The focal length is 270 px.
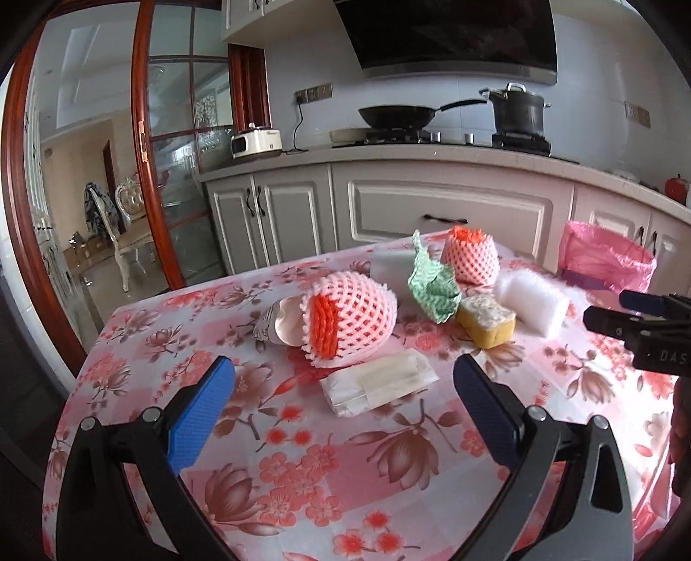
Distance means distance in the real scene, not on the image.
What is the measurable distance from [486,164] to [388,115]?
433 millimetres

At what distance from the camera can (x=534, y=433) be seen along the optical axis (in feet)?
0.180

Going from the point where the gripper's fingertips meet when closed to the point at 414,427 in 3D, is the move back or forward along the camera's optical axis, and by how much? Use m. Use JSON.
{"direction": "forward", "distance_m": 0.058}

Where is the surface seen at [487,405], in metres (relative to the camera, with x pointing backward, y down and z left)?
(-0.079, 0.044, -0.052)

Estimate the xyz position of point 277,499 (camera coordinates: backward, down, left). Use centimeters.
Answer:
(-14.1, 15.5, 4.8)

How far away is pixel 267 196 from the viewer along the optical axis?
101.5 cm

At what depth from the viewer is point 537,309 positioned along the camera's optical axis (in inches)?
10.03

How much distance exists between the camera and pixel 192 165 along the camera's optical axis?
4.114ft

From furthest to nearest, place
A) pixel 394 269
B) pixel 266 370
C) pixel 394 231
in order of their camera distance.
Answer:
pixel 394 231 → pixel 394 269 → pixel 266 370

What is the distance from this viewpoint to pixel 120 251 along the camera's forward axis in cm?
179.8

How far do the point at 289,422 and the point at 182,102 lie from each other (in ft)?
5.463

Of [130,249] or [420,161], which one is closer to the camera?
[420,161]

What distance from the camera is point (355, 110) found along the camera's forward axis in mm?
1197

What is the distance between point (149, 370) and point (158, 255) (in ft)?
3.944

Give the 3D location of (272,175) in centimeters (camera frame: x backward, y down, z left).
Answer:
(-95.0, -42.0, 27.9)

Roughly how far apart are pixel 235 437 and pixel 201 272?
1507 mm

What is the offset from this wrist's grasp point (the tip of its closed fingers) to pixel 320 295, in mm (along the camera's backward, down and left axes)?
(-97, -25, 20)

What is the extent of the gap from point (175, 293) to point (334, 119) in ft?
4.213

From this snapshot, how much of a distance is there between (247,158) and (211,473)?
1406mm

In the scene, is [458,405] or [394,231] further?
[394,231]

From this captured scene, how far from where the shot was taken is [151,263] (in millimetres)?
2621

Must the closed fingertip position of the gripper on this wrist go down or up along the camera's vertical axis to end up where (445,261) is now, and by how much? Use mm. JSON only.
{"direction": "up", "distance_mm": 69}

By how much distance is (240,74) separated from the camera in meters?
1.233

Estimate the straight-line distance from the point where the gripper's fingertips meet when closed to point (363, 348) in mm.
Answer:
100

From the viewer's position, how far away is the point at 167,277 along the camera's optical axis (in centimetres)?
122.8

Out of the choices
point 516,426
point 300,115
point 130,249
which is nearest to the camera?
point 516,426

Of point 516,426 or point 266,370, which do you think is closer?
point 516,426
